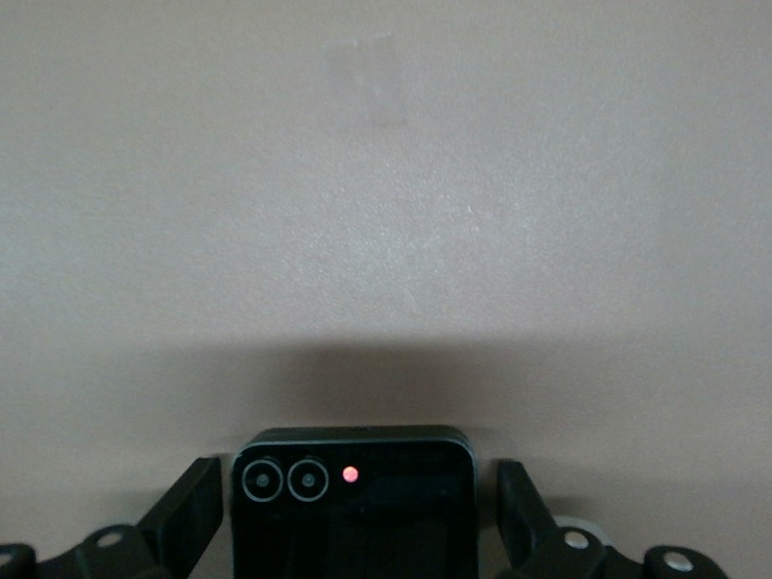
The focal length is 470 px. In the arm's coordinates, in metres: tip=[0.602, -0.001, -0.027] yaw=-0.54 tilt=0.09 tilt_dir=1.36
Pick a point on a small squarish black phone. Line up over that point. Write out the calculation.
Small squarish black phone: pixel (356, 506)
Going straight down, the gripper lands at: (360, 471)
Error right in the picture ≈ 0.002 m
Error up in the picture ≈ 0.001 m
Picture right, in the arm's axes = (cos(yaw), sin(yaw)) = (cos(-0.54), sin(-0.54)) = (0.858, -0.514)
Picture up, in the arm's axes = (-sin(yaw), cos(yaw)) = (0.514, 0.858)
Move = error right · picture right + error up · picture up = 0.002 · (0.858, -0.514) + 0.001 · (0.514, 0.858) = (0.002, 0.000) m
New position = tip + move = (0.602, -0.001) + (0.002, 0.000) = (0.604, -0.001) m
Length of the move = √(0.002² + 0.000²) = 0.002 m
Already lined up (within 0.02 m)? 0.002 < 0.02, so yes
